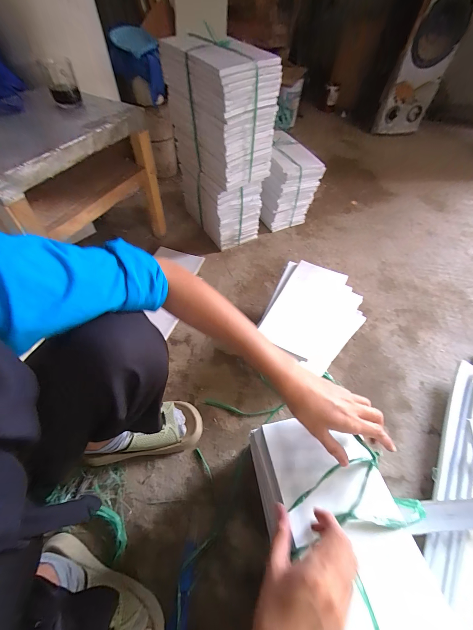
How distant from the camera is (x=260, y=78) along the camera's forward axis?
0.555m

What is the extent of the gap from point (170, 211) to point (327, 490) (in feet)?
3.529

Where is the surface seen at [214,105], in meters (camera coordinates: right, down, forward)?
(-0.050, -0.479, 0.578)

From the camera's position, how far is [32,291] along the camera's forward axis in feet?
0.627

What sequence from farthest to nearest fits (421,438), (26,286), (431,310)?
1. (431,310)
2. (421,438)
3. (26,286)

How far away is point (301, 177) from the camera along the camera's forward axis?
33.10 inches

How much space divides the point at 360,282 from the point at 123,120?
0.816m

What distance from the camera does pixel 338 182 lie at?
3.978ft

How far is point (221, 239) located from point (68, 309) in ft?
2.273

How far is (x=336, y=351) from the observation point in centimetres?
66.7

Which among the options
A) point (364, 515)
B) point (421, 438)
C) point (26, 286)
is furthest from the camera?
point (421, 438)

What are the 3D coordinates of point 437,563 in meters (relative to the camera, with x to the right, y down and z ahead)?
(0.337, 0.418, 0.423)

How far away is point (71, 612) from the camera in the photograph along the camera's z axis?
12.33 inches

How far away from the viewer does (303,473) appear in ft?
1.074

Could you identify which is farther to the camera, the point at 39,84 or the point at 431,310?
the point at 431,310

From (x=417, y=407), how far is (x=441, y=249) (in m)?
0.703

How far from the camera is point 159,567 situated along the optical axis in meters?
0.437

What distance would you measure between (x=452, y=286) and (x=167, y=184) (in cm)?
117.4

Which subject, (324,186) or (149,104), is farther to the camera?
(324,186)

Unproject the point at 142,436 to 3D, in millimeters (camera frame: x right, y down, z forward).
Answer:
(-185, 239, 496)

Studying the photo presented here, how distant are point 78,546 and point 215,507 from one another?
9.66 inches

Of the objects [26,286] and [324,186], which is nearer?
[26,286]

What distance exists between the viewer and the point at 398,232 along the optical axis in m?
1.030
